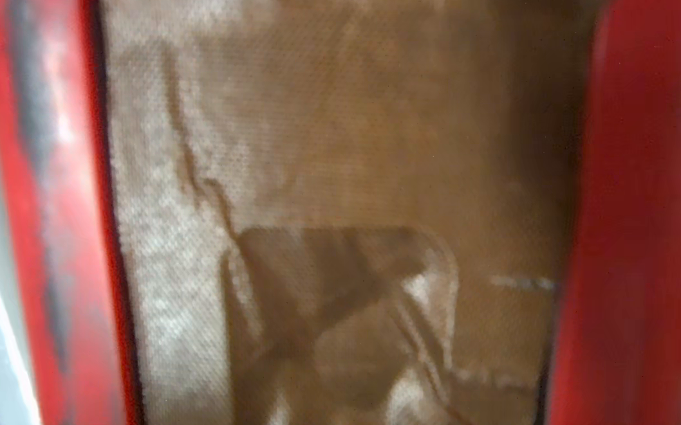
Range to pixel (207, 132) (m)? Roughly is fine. 0.05 m
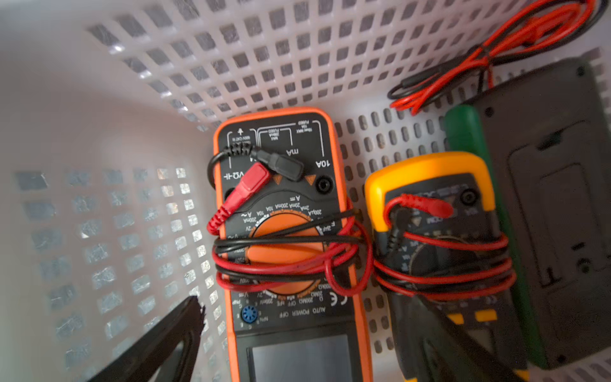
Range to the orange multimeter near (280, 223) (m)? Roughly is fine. 0.12 m
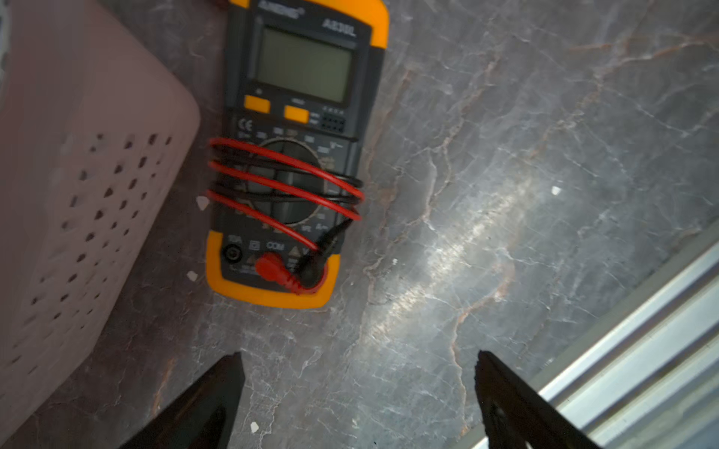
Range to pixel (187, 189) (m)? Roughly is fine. 0.16 m
